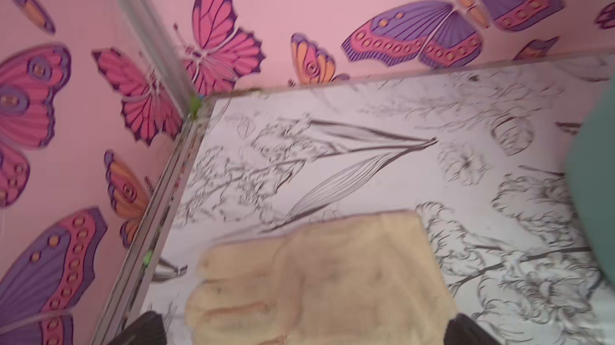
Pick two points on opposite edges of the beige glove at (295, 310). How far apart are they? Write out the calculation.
Physical size ≈ 24.0 cm
Opposite edges: (190, 329), (445, 285)
Size in pixels = √((445 - 190)² + (329 - 285)²) = 259 px
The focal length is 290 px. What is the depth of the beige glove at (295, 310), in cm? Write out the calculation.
Depth = focal length × physical size / size in pixels = 290 × 24.0 / 259 = 26.9 cm
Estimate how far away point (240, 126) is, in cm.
45.9
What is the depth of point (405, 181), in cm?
34.2
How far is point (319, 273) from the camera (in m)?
0.282
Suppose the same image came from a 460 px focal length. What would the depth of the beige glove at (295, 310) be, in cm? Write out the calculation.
Depth = focal length × physical size / size in pixels = 460 × 24.0 / 259 = 42.6 cm
